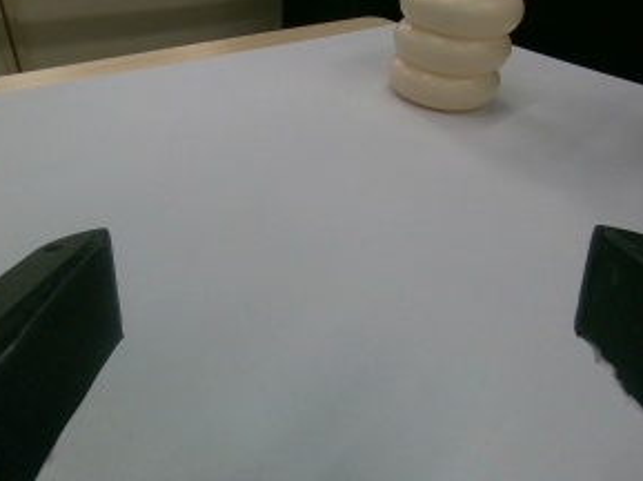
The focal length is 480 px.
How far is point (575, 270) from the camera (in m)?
0.267
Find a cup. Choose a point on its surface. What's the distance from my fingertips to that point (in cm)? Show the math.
Where the fingertips would meet: at (339, 246), depth ≈ 11.4 cm
Cup: at (463, 12), depth ≈ 37.8 cm
Ahead = object depth - fingertip depth = 37.8 - 11.4 = 26.4 cm
Right of the fingertips ≈ 12.0 cm
Down from the fingertips ≈ -16.6 cm
Total distance = sqrt(ahead^2 + right^2 + down^2) = sqrt(26.4^2 + 12.0^2 + (-16.6)^2) = 33.4 cm
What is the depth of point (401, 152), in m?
0.364
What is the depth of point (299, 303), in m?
0.233
